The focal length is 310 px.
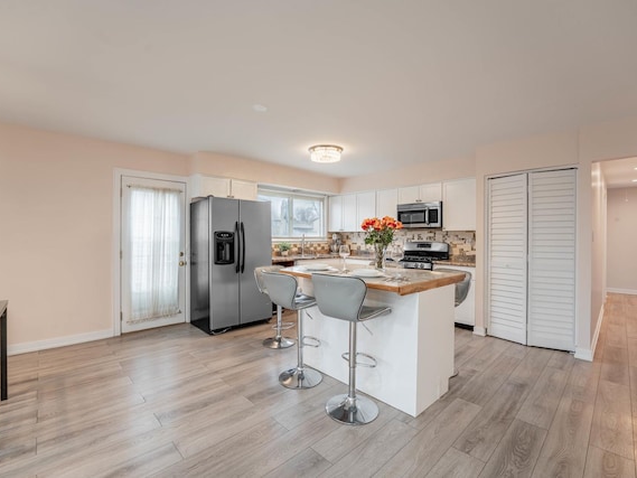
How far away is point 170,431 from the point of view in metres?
2.02

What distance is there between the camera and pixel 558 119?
3.11m

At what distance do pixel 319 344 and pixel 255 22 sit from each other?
256cm

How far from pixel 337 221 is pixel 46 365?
4834 millimetres

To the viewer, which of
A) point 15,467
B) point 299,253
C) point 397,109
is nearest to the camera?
point 15,467

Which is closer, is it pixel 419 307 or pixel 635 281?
pixel 419 307

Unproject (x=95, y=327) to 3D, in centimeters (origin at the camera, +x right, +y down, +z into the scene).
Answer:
(-275, 109, 376)

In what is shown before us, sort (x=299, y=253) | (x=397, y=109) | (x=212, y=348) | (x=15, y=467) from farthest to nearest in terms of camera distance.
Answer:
1. (x=299, y=253)
2. (x=212, y=348)
3. (x=397, y=109)
4. (x=15, y=467)

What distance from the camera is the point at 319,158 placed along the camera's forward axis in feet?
13.1

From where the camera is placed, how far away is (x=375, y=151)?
4.30 meters

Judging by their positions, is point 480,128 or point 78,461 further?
point 480,128

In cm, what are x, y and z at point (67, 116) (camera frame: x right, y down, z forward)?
(-249, -121, 302)

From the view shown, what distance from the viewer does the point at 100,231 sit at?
3.78 m

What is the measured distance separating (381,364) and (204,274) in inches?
104

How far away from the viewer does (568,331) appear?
3.48 m

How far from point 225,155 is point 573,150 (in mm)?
4282

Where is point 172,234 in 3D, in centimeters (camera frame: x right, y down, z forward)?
(-206, -7, 432)

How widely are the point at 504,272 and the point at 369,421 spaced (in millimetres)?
2774

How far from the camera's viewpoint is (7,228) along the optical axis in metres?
3.21

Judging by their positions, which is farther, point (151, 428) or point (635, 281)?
point (635, 281)

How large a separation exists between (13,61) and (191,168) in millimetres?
2373

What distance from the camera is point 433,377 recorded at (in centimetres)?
238

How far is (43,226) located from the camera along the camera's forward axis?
3410 mm
